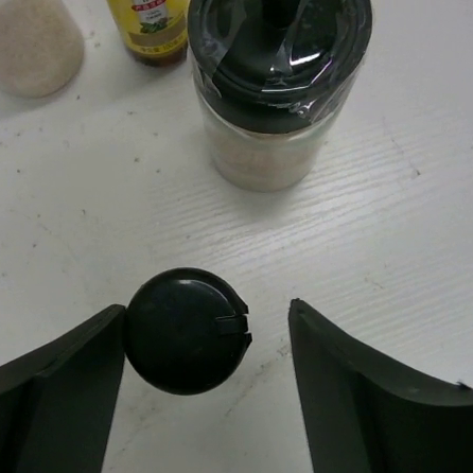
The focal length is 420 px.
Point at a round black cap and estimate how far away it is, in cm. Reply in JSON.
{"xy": [189, 331], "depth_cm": 13.1}
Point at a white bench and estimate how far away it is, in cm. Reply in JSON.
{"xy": [432, 212], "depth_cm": 23.6}
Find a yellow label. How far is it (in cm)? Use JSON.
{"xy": [149, 27], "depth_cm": 21.5}
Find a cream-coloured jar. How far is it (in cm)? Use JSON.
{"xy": [14, 37], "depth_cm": 20.9}
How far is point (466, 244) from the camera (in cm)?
23.3
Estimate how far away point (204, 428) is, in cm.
23.0
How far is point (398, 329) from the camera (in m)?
0.230
